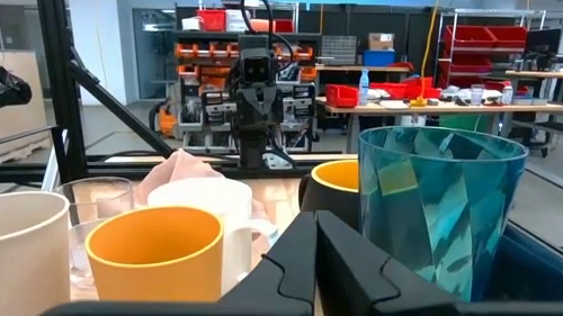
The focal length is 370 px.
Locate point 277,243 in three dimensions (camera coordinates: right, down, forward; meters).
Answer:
(-0.001, 0.019, 0.080)

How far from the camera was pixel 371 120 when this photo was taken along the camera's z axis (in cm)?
324.5

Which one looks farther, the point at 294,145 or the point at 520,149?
the point at 294,145

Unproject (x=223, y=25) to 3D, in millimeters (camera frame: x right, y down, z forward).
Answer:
(-362, -824, 2261)

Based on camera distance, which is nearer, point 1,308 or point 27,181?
point 1,308

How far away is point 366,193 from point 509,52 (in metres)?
5.586

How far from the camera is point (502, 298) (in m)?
0.322

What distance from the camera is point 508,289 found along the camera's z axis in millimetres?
317

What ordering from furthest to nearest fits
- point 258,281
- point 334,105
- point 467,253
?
point 334,105 → point 467,253 → point 258,281

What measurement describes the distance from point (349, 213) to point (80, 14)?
594.0cm

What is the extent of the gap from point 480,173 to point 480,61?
5.446 metres

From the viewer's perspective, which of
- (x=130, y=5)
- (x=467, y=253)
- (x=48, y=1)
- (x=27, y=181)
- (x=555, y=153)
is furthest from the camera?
(x=130, y=5)

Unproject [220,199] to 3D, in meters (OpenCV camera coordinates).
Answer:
(-0.050, 0.034, 0.295)

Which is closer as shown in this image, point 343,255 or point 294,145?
point 343,255

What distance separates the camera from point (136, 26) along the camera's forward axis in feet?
17.271

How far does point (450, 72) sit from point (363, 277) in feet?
17.510

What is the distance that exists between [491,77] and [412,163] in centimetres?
534.8

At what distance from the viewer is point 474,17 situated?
498.9 centimetres

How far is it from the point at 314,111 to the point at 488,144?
2.102 m

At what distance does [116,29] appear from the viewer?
5.133 m

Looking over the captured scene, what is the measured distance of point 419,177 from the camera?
0.599 feet

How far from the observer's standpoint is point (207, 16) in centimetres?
226.8

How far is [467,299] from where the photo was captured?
0.206 metres
